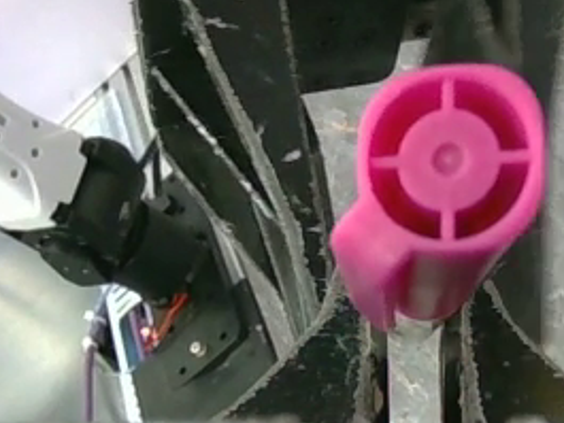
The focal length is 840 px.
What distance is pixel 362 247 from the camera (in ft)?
0.266

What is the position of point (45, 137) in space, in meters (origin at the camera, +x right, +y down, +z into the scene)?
(-0.143, -0.047, 0.545)

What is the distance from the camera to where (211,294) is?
0.633 meters

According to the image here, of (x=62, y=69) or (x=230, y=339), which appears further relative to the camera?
(x=62, y=69)

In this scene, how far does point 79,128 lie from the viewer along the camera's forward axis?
0.899 meters

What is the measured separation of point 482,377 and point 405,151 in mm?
29

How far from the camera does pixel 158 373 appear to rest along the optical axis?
2.100ft

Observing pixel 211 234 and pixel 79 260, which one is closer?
pixel 79 260

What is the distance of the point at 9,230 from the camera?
56.4 cm

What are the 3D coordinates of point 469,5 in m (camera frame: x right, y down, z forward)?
(0.036, -0.040, 0.154)

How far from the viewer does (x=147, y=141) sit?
0.804m

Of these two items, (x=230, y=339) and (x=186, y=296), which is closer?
(x=230, y=339)

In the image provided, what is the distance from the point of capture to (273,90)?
0.142 m

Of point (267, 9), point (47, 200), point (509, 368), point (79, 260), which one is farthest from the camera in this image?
point (79, 260)

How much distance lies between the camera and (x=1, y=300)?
845mm

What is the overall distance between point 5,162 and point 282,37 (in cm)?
41.5

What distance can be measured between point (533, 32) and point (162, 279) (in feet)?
1.664

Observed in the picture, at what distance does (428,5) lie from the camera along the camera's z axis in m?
0.178

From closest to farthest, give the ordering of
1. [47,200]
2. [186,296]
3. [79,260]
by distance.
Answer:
[47,200], [79,260], [186,296]

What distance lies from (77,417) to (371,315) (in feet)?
2.035

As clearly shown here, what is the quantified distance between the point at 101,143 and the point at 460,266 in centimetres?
52.7

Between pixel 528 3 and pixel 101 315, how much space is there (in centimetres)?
62.0

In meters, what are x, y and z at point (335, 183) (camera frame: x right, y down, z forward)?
(0.040, -0.021, 0.618)
